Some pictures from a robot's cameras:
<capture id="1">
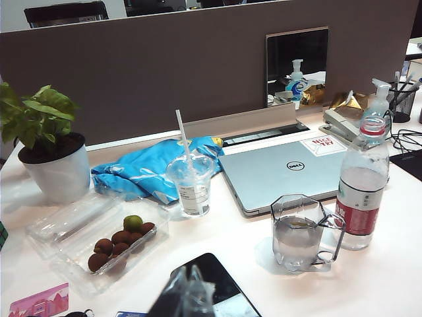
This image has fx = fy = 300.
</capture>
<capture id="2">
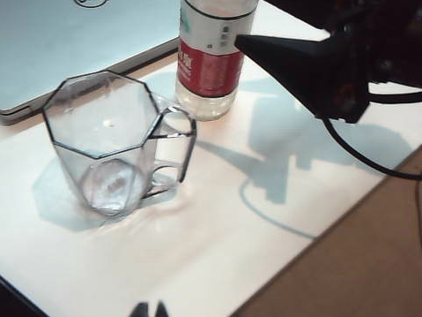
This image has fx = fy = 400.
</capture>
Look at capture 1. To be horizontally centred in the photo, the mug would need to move left.
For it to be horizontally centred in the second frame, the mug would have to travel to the right.
